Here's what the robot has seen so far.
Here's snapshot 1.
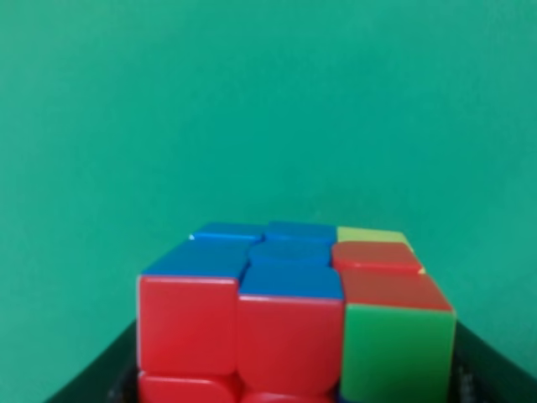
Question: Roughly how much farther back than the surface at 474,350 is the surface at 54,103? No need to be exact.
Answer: About 52 millimeters further away.

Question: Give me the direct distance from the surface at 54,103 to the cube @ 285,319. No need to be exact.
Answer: 110 millimeters or so.

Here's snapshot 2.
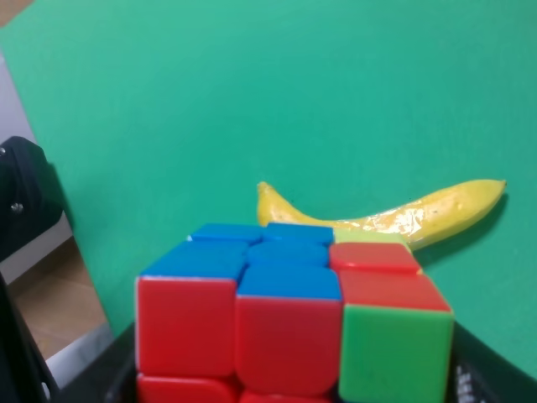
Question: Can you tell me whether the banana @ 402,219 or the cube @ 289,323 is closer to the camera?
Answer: Should be the cube.

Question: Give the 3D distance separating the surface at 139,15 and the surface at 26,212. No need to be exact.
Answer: roughly 196 millimeters

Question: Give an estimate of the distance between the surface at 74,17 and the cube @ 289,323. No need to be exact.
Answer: Around 475 millimeters, point to point.

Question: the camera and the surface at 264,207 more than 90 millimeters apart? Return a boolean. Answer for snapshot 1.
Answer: True

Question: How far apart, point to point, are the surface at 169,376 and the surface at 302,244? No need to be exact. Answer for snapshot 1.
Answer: Roughly 42 millimeters in a straight line.

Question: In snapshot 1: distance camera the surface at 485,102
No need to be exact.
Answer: It's roughly 148 millimeters from the lens.

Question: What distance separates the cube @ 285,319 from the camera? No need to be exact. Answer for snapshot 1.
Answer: Depth: 90 millimeters.

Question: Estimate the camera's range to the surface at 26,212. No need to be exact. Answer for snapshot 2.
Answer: That's 410 millimeters.

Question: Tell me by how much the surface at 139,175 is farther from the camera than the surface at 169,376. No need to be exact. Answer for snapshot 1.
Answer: Just about 67 millimeters.

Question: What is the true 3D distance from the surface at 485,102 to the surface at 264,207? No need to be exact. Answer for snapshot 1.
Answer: approx 71 millimeters

